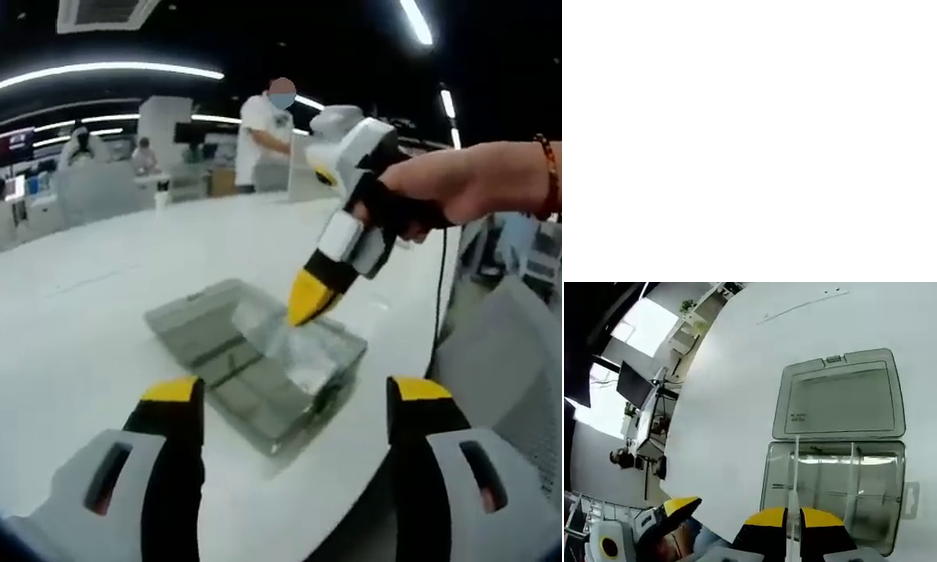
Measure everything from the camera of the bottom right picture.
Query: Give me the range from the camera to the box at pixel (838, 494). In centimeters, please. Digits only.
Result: 17.3
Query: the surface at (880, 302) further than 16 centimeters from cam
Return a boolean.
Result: True
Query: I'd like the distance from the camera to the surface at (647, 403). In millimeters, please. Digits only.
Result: 807
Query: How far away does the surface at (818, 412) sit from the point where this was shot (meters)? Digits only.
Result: 0.211
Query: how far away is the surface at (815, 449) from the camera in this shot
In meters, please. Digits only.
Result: 0.203
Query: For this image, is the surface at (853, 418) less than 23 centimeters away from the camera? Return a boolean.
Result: True
